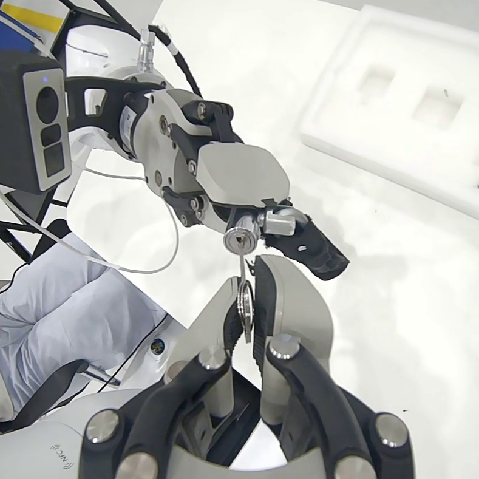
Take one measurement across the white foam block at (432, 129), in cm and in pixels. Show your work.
Real size: about 21.7 cm
Edges: (408, 187), (474, 33)
Apparent size = sqrt((474 - 408)^2 + (187 - 33)^2) = 168 px
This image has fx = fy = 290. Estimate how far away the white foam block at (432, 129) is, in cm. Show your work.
Depth = focal length * real size / apparent size = 290 * 21.7 / 168 = 37.5 cm
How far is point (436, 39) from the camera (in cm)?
36.6
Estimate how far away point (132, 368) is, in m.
0.89
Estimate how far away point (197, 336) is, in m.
0.10
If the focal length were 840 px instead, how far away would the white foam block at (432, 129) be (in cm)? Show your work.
Depth = focal length * real size / apparent size = 840 * 21.7 / 168 = 108.5 cm
